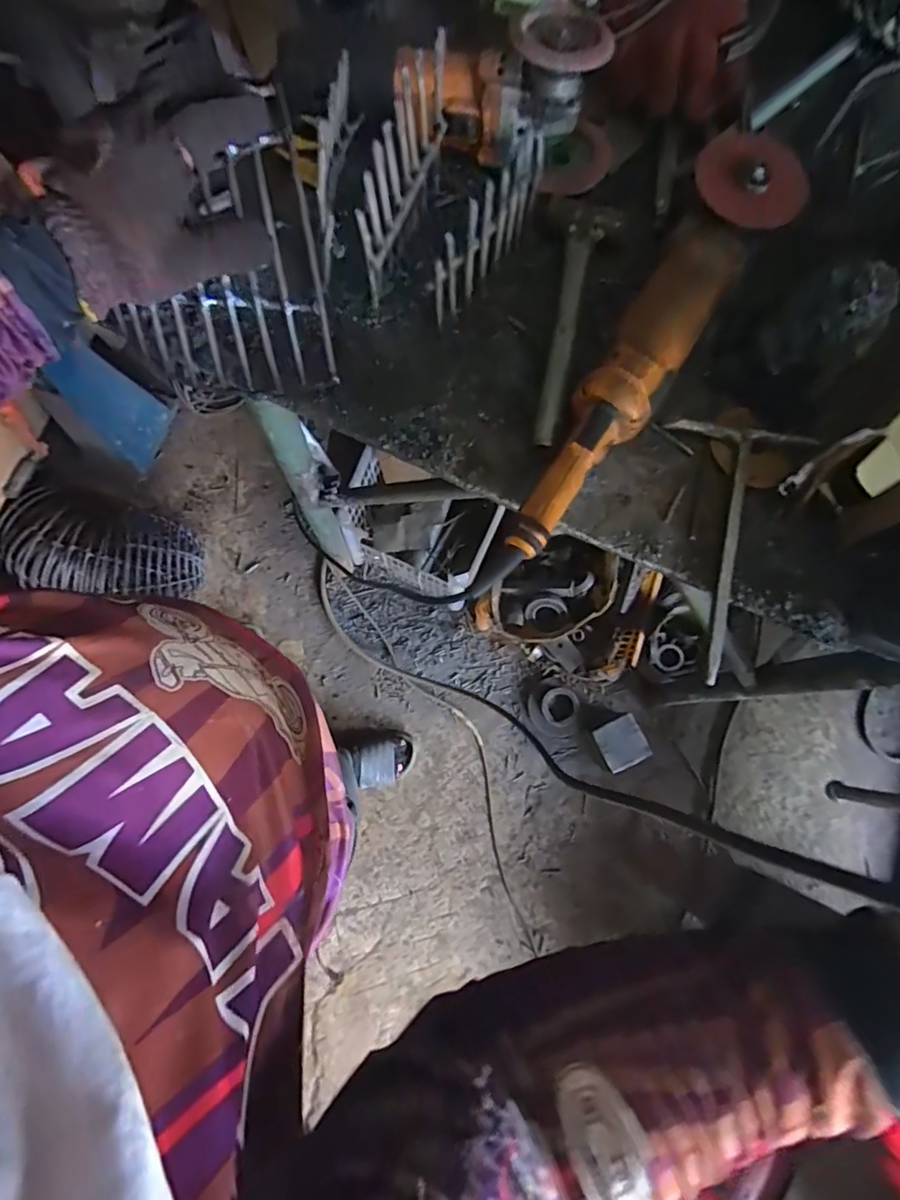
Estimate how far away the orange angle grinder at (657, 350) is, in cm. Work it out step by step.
Edge pixels: (789, 147), (469, 591)
True size ~ 43.5 cm
Size in pixels = sqrt((789 - 469)**2 + (591 - 147)**2) = 547 px
Focal length ~ 550 px
Depth = focal length * true size / size in pixels = 550 * 43.5 / 547 = 43.7 cm
